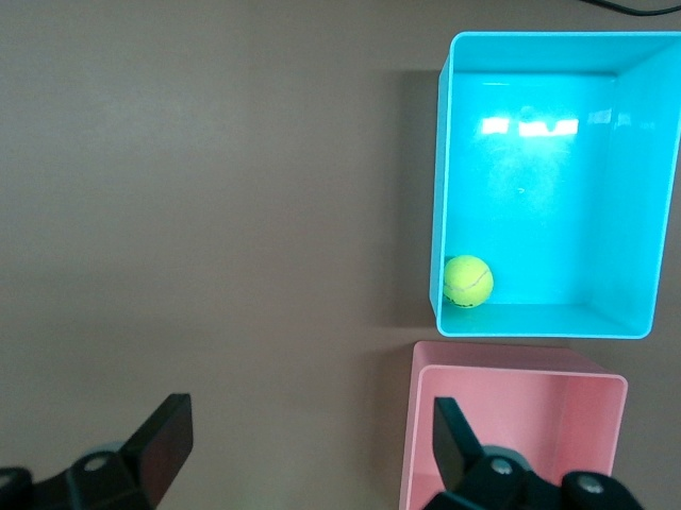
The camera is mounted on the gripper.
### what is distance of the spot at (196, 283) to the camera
Around 56.0 cm.

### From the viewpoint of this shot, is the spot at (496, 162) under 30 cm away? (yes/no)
No.

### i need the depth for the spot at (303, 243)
Around 54.7 cm.

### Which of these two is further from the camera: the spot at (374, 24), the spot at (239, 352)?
The spot at (239, 352).

